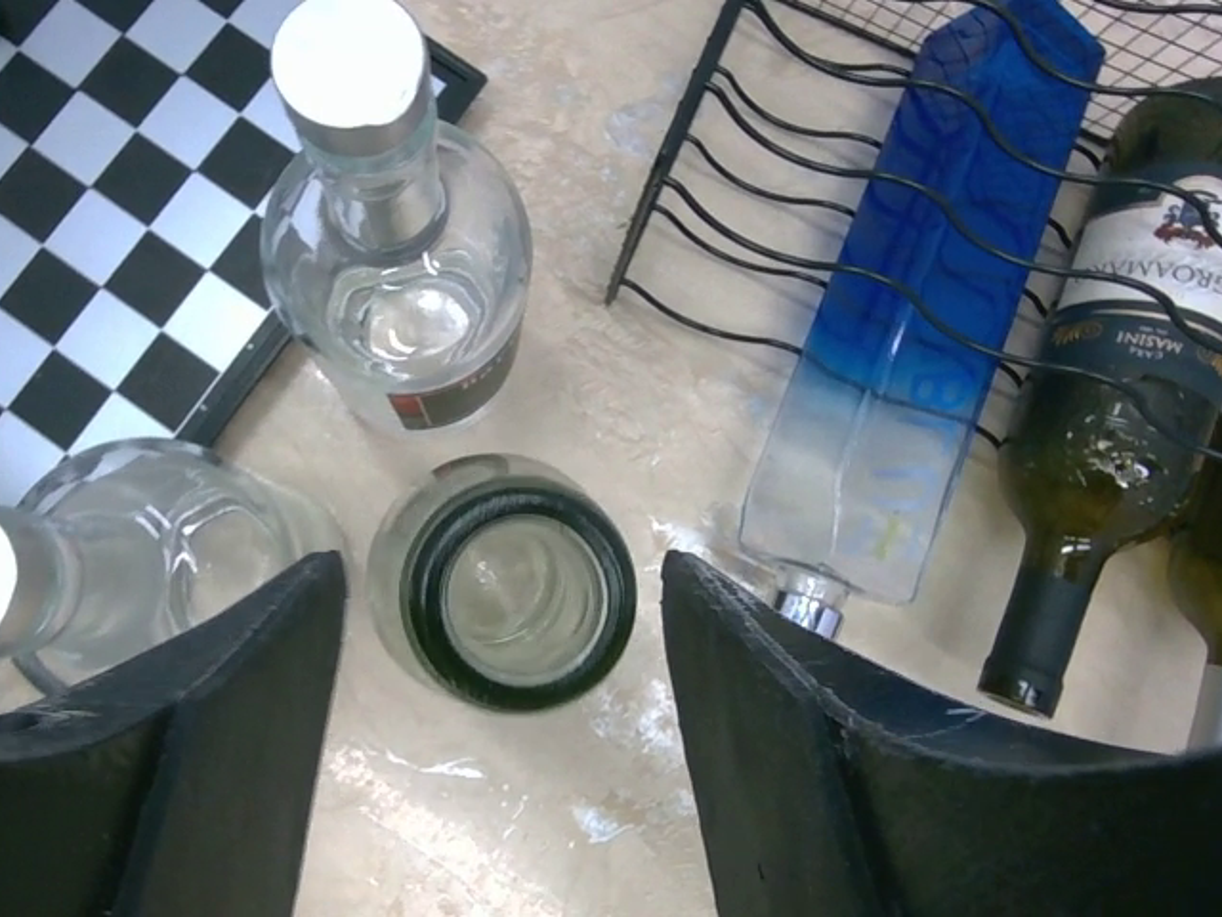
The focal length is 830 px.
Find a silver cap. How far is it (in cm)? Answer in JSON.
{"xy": [346, 48], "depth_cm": 17.2}
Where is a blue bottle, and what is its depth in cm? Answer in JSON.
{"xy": [858, 467], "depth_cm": 33.4}
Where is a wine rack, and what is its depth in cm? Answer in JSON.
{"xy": [1173, 42], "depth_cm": 43.5}
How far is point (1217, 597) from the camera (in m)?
0.361
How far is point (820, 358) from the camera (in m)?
0.370
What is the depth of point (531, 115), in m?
0.428
